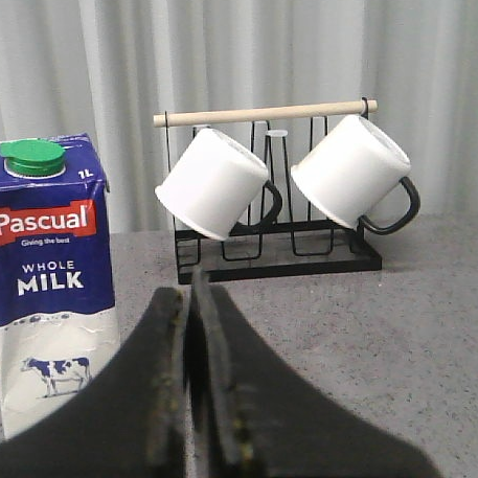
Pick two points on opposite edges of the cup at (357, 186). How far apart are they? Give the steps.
Physical size ≈ 10.1 cm
Edges: (327, 215), (400, 147)
Size in pixels = √((400 - 327)² + (215 - 147)²) = 100 px
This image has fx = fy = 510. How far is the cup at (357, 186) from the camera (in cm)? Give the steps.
Distance = focal length · physical size / size in pixels = 510 · 10.1 / 100 = 51.5 cm
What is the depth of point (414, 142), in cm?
70.8
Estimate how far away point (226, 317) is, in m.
0.091
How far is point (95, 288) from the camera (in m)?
0.297
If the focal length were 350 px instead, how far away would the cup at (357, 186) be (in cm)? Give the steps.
Distance = focal length · physical size / size in pixels = 350 · 10.1 / 100 = 35.4 cm
